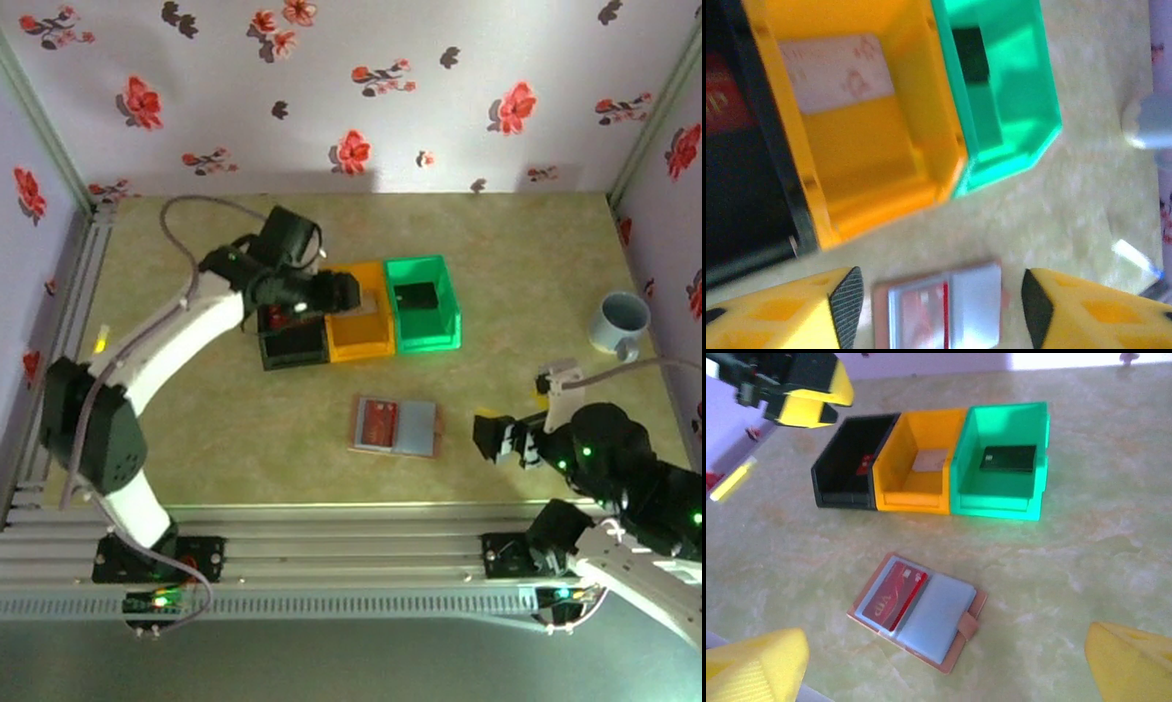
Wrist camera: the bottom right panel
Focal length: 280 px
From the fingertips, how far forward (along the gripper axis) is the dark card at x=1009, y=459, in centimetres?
40.2 centimetres.
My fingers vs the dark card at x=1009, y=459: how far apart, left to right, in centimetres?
11.0 centimetres right.
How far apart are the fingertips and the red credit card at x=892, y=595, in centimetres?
29.1 centimetres.
